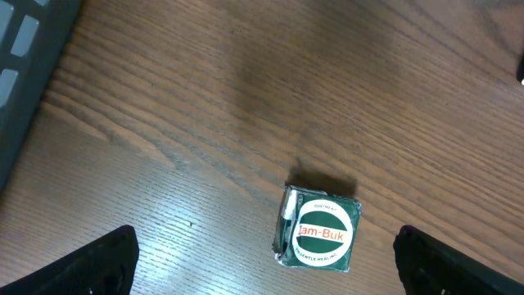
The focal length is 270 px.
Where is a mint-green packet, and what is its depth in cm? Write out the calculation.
Pixel: (317, 224)
Edge pixels: (277, 223), (353, 239)
Span in the image = sqrt((353 - 277)^2 + (239 - 223)^2) = 78 px
Actual span: about 6.5 cm
Distance from the camera = focal length * actual span / span in the image = 270 * 6.5 / 78 = 22.5 cm
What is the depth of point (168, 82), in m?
0.229
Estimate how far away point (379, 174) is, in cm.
24.8
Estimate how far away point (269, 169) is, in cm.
24.0
